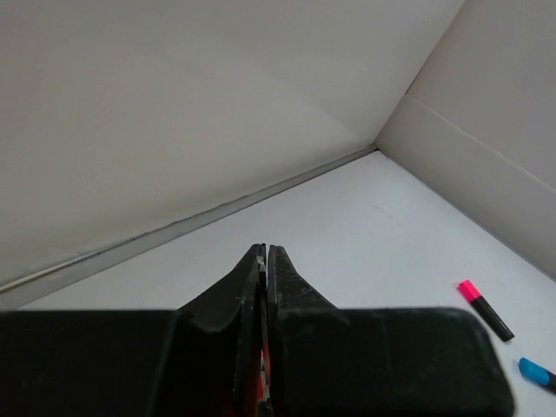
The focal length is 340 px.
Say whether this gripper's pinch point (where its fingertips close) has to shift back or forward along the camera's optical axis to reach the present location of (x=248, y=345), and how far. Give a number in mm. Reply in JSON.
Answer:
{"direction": "back", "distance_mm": 87}

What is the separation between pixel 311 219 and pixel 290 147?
0.119 m

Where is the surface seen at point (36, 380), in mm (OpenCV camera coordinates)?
(-22, 15, 30)

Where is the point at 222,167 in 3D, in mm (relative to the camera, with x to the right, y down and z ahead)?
(-72, -58, 428)

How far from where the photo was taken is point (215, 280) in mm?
383

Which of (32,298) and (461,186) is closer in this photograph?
(32,298)

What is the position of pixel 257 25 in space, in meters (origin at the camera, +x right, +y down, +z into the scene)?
(-0.021, -0.169, 0.304)

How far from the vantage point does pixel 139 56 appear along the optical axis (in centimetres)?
23.9

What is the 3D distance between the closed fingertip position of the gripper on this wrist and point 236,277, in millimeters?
48

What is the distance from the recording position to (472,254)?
0.685 meters

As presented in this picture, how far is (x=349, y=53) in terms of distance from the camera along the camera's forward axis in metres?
0.468

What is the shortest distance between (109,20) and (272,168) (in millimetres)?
353

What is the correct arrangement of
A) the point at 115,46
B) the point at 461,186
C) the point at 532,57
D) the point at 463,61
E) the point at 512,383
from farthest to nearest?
the point at 461,186
the point at 463,61
the point at 532,57
the point at 512,383
the point at 115,46

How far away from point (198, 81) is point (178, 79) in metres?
0.022

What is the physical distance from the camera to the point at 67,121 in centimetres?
23.2

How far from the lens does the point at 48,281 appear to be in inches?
12.07

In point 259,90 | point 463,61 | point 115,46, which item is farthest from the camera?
point 463,61

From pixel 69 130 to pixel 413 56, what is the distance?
0.675 meters

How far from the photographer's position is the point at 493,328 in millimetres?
523

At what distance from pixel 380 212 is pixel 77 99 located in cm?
54.1

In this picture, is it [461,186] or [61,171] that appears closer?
[61,171]

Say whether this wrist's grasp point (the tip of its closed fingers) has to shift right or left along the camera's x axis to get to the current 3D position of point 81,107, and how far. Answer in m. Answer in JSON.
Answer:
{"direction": "left", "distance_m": 0.132}

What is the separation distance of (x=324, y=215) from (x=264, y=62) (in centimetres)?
28.6

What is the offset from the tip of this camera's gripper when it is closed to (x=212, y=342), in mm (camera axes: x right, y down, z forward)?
(-3, 1, -105)

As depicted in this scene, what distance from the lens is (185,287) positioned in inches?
14.15

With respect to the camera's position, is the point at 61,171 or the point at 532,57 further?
the point at 532,57

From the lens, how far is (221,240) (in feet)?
1.417
